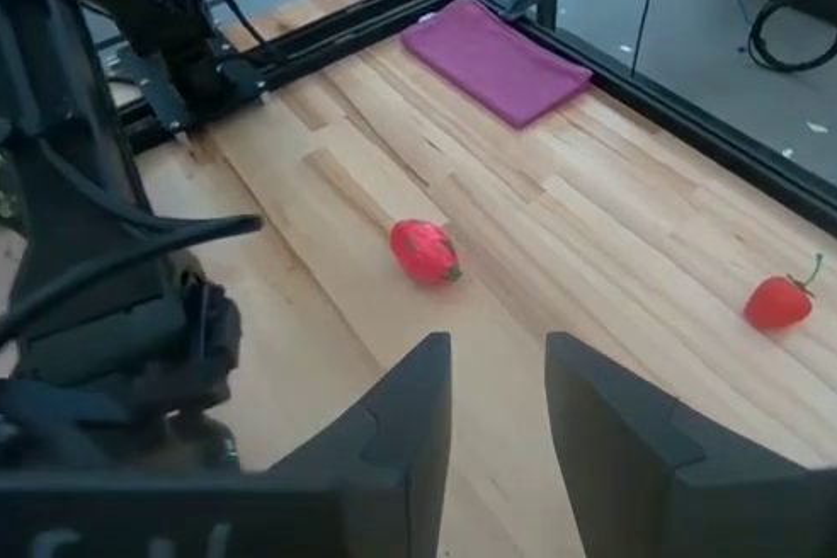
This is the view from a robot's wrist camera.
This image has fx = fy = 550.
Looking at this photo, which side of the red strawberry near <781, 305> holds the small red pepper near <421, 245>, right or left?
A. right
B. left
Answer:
B. left
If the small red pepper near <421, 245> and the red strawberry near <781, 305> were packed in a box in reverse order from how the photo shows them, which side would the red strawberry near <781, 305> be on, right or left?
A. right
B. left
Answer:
B. left
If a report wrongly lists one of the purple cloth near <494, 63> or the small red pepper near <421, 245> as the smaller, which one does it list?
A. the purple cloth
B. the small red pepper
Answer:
A. the purple cloth
